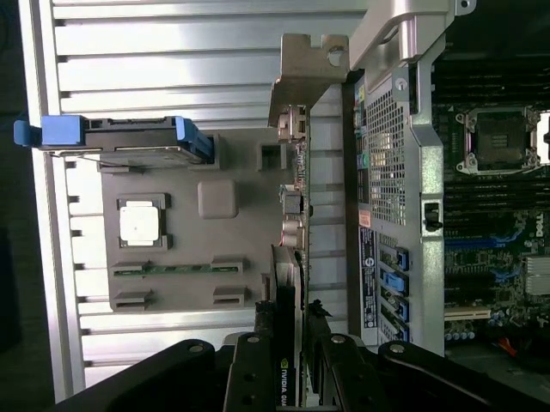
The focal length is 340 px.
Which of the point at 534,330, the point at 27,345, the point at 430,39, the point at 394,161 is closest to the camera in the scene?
the point at 430,39

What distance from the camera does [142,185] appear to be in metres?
0.388

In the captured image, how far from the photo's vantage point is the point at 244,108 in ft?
1.295

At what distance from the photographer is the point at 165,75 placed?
15.31 inches

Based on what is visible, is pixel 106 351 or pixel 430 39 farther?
pixel 106 351

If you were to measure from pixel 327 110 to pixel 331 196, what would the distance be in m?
0.102

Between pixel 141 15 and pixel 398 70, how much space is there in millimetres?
304

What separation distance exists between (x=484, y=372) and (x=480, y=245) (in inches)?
5.33

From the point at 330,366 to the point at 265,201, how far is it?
12.27 inches

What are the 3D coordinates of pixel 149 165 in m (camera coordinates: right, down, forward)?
(-0.130, -0.047, 0.350)

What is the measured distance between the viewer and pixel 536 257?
0.393 m

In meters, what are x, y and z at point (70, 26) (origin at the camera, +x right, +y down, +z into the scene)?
(-0.234, -0.212, 0.384)

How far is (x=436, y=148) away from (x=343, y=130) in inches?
6.27

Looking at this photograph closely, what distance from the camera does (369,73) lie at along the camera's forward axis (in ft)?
1.084

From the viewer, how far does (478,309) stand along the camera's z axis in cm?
38.7

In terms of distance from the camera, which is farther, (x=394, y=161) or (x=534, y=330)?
(x=534, y=330)

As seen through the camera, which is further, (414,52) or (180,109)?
(180,109)

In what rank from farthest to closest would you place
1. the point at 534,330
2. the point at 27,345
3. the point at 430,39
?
the point at 27,345
the point at 534,330
the point at 430,39

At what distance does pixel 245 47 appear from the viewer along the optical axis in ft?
1.272

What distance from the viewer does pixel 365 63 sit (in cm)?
32.3

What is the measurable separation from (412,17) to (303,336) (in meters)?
0.223

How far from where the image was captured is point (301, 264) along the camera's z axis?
0.145 meters

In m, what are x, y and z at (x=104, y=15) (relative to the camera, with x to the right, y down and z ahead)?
(-0.194, -0.222, 0.382)
